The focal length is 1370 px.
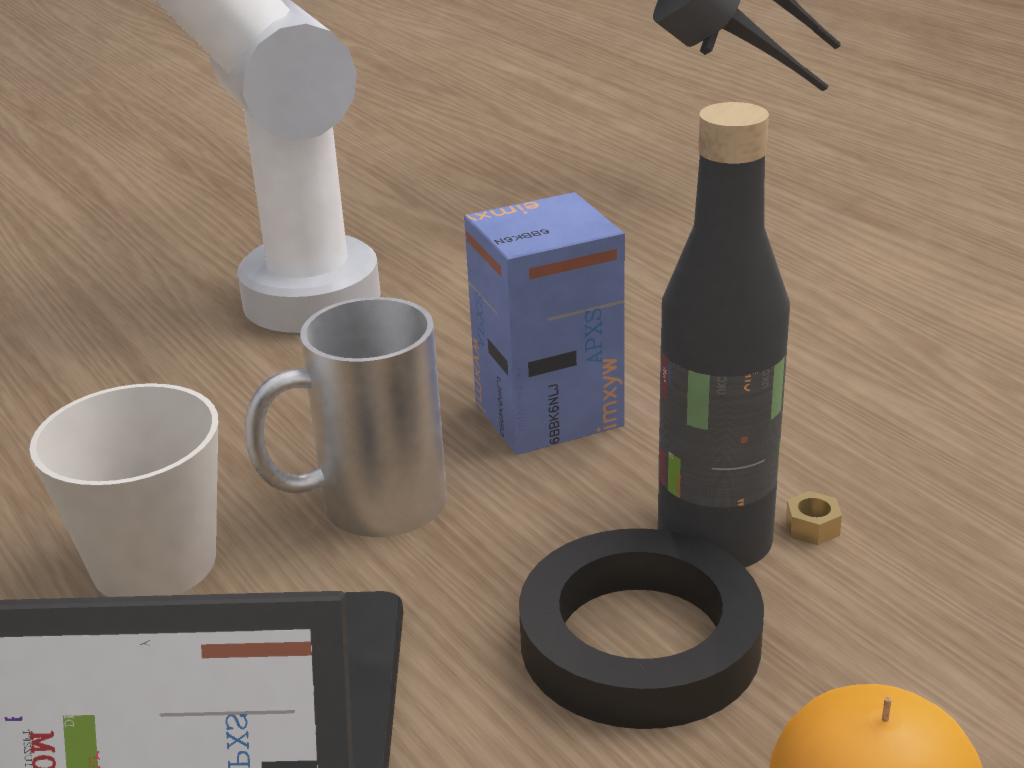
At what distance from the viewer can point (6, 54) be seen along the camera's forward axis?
1.49m

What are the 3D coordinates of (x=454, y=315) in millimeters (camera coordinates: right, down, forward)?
(-39, -47, 940)

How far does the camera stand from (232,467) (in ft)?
2.60

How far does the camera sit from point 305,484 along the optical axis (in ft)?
2.39

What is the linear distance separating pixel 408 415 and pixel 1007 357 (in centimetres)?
40.0

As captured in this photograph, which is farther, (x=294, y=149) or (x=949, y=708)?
(x=294, y=149)

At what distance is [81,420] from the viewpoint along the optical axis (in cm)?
70.5

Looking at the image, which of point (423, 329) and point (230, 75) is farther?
point (230, 75)

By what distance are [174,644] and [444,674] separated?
26.8 cm

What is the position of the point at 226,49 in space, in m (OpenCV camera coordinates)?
(-0.173, -0.203, 0.832)

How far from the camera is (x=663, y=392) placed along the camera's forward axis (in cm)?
66.7

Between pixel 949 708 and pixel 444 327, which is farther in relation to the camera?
pixel 444 327

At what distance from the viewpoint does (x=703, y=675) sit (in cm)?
59.8

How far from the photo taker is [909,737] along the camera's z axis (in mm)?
496

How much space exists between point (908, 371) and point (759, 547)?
21.8 cm

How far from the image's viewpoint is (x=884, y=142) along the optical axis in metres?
1.18

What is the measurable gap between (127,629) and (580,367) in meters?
0.43

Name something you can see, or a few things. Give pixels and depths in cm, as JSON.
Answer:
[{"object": "box", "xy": [547, 320], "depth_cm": 75.5}, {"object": "nut", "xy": [813, 518], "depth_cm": 70.7}]
